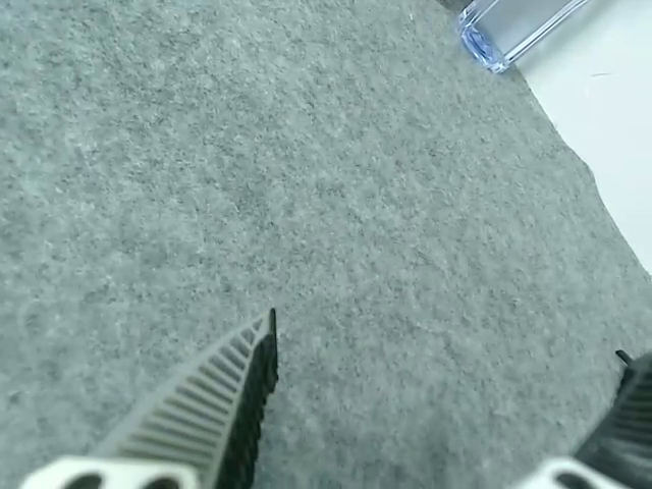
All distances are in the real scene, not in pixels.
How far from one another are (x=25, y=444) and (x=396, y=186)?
206 millimetres

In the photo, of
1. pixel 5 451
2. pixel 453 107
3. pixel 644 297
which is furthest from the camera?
pixel 644 297

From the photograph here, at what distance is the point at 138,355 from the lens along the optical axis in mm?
158

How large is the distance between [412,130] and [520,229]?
10.2 cm

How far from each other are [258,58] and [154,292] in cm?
14.3

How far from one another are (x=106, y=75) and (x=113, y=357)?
0.119m

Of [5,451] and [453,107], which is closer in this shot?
[5,451]

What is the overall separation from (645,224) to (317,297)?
13.59 inches

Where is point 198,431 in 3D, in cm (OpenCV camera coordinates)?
(-2.3, 3.4, 8.3)

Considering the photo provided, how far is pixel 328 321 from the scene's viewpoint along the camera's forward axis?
20.4 cm

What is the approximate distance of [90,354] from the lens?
0.495 ft

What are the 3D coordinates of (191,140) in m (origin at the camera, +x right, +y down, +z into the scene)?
(-0.059, -0.047, 0.205)

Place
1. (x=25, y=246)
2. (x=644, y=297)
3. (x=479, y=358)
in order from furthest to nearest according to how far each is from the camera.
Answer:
(x=644, y=297) > (x=479, y=358) > (x=25, y=246)

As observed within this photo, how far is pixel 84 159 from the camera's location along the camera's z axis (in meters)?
0.177

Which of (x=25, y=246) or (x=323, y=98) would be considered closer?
(x=25, y=246)

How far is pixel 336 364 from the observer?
198mm

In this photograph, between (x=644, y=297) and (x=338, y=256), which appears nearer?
(x=338, y=256)

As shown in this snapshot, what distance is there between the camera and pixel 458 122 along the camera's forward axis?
330 mm

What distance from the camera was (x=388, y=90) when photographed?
0.300m

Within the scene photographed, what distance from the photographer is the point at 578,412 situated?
0.883 ft

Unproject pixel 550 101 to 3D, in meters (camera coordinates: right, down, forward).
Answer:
(0.206, -0.131, 0.420)

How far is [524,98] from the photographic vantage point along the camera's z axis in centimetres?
40.8

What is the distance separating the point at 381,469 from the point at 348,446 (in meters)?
0.018
